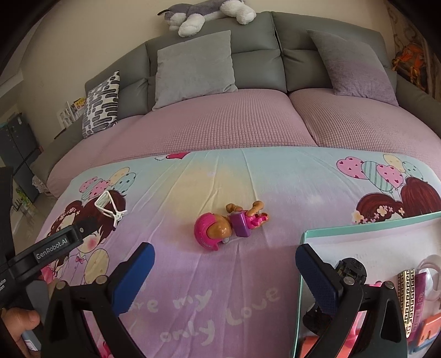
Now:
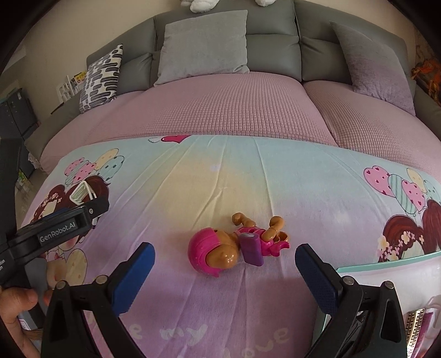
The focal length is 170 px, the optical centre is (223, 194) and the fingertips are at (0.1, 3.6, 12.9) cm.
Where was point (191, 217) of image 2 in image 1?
[196, 211]
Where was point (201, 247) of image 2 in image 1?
[202, 224]
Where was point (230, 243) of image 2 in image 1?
[223, 220]
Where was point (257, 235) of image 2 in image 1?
[242, 212]
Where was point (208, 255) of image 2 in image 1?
[208, 229]
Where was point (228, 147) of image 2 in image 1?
[220, 158]
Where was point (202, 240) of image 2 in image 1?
[203, 220]
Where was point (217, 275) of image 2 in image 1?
[217, 248]
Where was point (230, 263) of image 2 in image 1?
[224, 234]
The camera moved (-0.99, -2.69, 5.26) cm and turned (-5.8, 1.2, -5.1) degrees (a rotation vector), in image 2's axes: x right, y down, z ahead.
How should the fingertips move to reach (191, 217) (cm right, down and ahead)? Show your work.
In image 1: (196, 211)
Lens distortion: small
Without the rotation = (196, 211) rotated by (5.8, -1.2, 5.1) degrees = (192, 191)
Shift in y = 191 - 217 = -26 px
Pixels from centre = 191 - 194 = -3 px
Depth = (focal length * move down - pixels from centre * move ahead) / shift = (170 * (-2.69) - (-3) * 5.26) / (-26) = (-457.3 - (-15.78)) / (-26) = -441.52 / (-26) = 17.0 cm
Right of the camera = (x - centre x) * depth / focal length = (191 - 223) * 17.0 / 170 = -3.2 cm
Down from the camera = (y - centre y) * depth / focal length = (217 - 194) * 17.0 / 170 = 2.3 cm
From the fingertips = (right, down, depth) - fingertips = (-3.2, 2.3, 17.0) - (0.1, 3.6, 12.9) = (-3.3, -1.3, 4.1) cm
Between the fingers? no
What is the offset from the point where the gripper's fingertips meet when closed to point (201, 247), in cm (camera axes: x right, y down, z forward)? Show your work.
In image 1: (202, 224)
Lens distortion: small
Without the rotation = (202, 224) rotated by (5.8, -1.2, 5.1) degrees = (197, 204)
Shift in y = 204 - 247 = -43 px
Pixels from centre = 204 - 194 = 10 px
Depth = (focal length * move down - pixels from centre * move ahead) / shift = (170 * (-2.69) - 10 * 5.26) / (-43) = (-457.3 - 52.6) / (-43) = -509.9 / (-43) = 11.9 cm
Right of the camera ~ -1.6 cm
Down from the camera ~ 3.9 cm
From the fingertips = (right, down, depth) - fingertips = (-1.6, 3.9, 11.9) - (0.1, 3.6, 12.9) = (-1.7, 0.3, -1.0) cm
Between the fingers? yes
